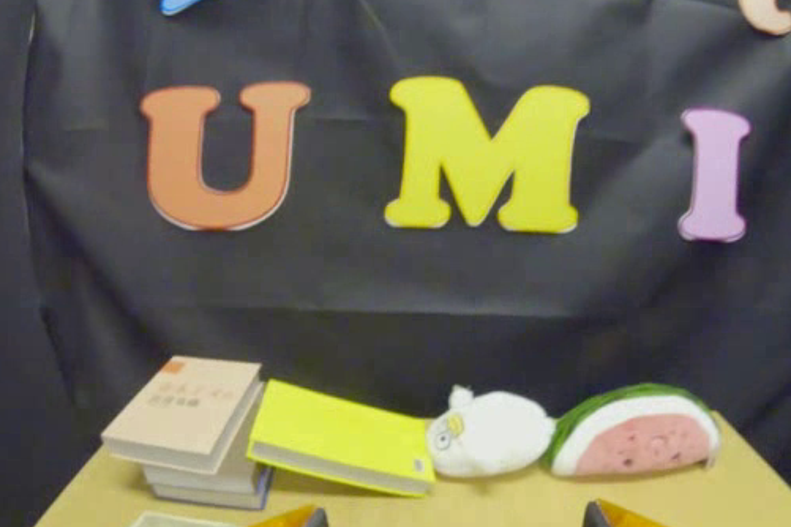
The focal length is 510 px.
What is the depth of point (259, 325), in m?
0.846
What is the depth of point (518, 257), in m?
0.867
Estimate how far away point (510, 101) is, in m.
0.784
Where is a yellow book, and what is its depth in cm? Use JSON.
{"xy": [333, 439], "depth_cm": 62.4}
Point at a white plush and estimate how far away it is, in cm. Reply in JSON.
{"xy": [488, 439], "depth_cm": 66.2}
